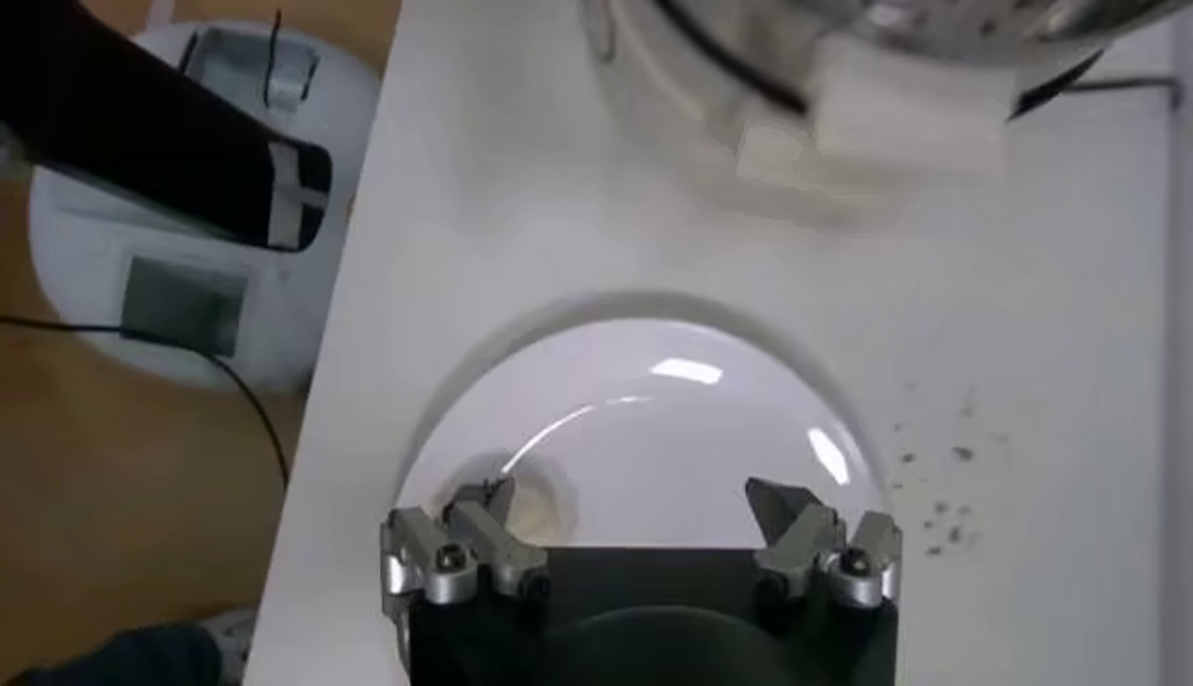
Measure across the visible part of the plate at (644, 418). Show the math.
Real size ≈ 26.8 cm
Edges: (432, 429), (852, 435)
Size in pixels = √((852 - 432)² + (435 - 429)²) = 420 px
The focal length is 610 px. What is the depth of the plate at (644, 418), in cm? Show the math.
Distance from the camera = focal length · real size / size in pixels = 610 · 26.8 / 420 = 38.9 cm
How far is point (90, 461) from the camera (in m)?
1.071
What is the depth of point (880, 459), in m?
0.420
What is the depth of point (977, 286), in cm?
44.3
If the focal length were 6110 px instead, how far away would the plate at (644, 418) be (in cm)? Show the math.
Distance from the camera = focal length · real size / size in pixels = 6110 · 26.8 / 420 = 389.9 cm
